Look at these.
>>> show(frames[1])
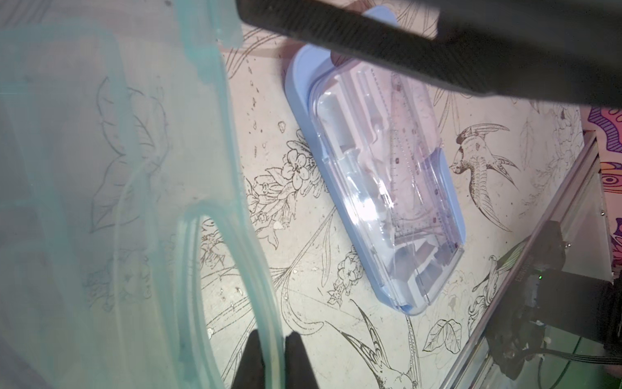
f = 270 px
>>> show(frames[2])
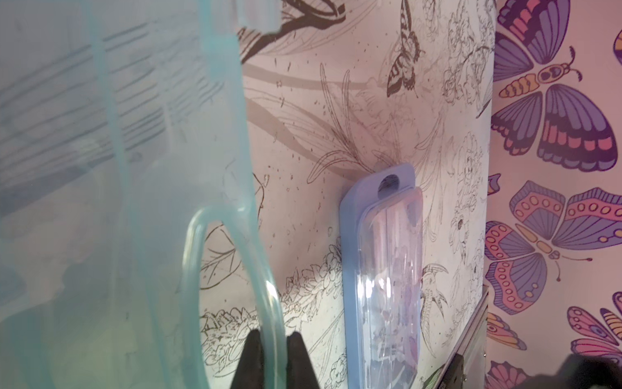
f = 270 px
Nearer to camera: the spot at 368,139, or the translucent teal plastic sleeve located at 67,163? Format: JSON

{"answer": "translucent teal plastic sleeve located at 67,163"}

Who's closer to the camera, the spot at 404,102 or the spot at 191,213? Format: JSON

{"answer": "spot at 191,213"}

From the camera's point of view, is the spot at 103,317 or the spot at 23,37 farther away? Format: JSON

{"answer": "spot at 103,317"}

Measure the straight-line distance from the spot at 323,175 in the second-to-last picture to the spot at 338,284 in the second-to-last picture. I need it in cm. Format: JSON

{"answer_cm": 7.7}

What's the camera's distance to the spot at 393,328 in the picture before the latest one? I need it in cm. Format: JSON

{"answer_cm": 24.6}

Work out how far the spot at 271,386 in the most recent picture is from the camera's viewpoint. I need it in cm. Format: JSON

{"answer_cm": 8.4}

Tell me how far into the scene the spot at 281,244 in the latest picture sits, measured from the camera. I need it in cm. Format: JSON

{"answer_cm": 16.6}

